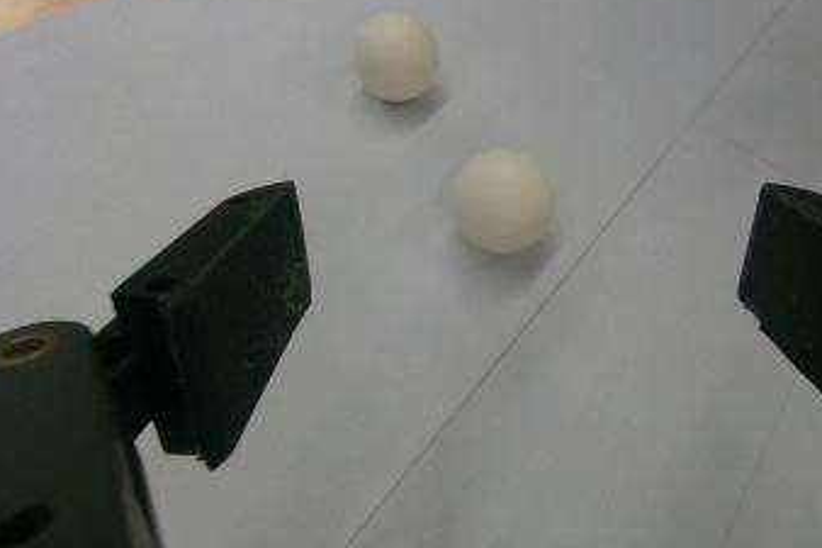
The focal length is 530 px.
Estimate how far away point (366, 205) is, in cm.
22.6
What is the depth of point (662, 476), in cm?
17.6
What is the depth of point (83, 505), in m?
0.044
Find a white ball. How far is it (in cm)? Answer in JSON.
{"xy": [504, 200], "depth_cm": 19.0}
